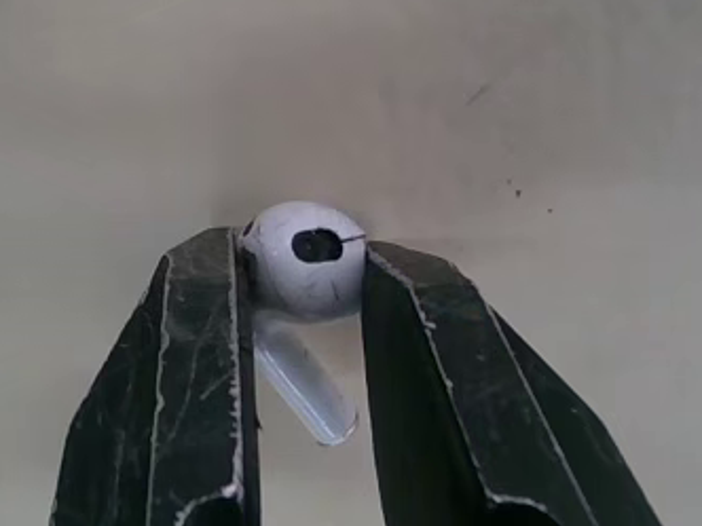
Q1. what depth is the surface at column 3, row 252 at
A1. 9.7 cm

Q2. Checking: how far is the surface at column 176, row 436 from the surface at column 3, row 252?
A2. 4.7 cm

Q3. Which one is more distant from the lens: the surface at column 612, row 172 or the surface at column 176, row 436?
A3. The surface at column 612, row 172

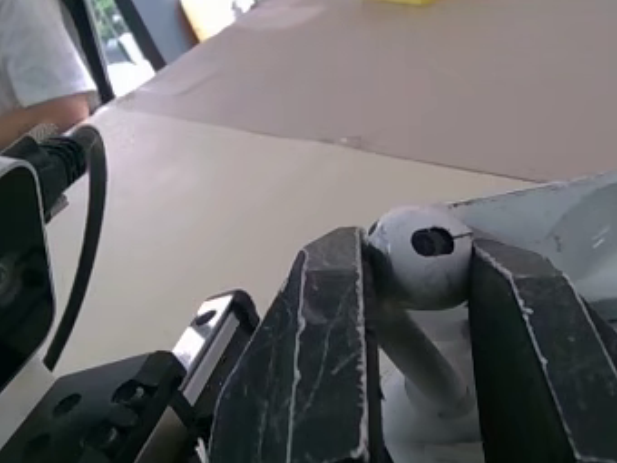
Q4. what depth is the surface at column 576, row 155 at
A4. 33.7 cm

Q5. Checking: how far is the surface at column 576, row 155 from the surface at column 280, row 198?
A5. 17.0 cm

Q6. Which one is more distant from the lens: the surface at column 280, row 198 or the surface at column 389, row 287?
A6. The surface at column 280, row 198

